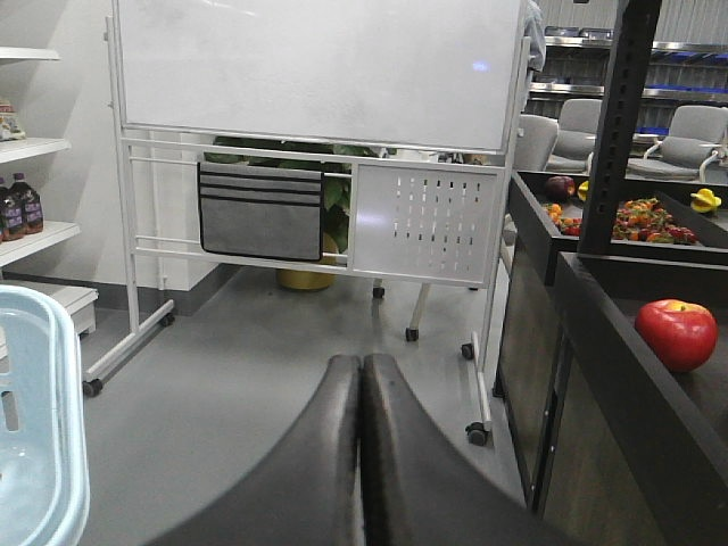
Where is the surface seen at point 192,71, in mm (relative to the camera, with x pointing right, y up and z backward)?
(-502, 552, -1693)

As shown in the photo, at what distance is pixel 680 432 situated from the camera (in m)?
0.52

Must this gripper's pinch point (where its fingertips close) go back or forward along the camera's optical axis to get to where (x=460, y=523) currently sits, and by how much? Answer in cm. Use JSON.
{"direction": "back", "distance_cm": 5.8}

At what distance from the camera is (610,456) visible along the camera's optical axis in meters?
0.80

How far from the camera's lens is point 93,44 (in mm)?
2062

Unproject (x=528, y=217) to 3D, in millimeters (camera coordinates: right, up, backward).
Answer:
(399, 90, -1343)

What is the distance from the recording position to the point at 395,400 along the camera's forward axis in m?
0.10

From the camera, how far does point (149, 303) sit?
234.6cm

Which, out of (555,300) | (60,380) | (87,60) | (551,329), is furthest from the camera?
(87,60)

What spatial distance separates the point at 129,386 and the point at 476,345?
3.873ft

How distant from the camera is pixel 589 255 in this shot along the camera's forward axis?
3.231ft

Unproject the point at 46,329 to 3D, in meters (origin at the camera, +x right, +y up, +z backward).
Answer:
(-0.193, -0.045, -0.349)

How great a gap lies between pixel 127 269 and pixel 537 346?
1.35m

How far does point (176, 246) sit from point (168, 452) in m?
0.95

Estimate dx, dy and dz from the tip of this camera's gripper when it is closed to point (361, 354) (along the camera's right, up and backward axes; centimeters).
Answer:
(0.0, -34.1, -199.1)

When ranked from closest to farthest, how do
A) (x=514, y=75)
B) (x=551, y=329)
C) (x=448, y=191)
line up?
(x=551, y=329), (x=514, y=75), (x=448, y=191)

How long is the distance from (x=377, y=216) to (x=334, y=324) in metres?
0.74

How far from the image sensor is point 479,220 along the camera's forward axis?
5.597ft

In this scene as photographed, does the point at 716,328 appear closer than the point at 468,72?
Yes

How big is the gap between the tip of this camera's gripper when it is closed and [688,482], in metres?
0.50

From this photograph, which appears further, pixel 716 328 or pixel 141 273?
pixel 141 273

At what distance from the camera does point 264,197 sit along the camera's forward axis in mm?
1765

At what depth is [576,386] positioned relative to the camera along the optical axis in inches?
38.66

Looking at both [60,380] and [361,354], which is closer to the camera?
[60,380]

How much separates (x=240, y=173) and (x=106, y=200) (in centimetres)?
80.7

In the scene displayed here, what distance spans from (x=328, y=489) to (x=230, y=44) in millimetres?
1751

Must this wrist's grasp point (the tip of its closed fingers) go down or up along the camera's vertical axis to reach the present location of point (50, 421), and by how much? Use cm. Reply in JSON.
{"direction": "down", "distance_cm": 6.2}
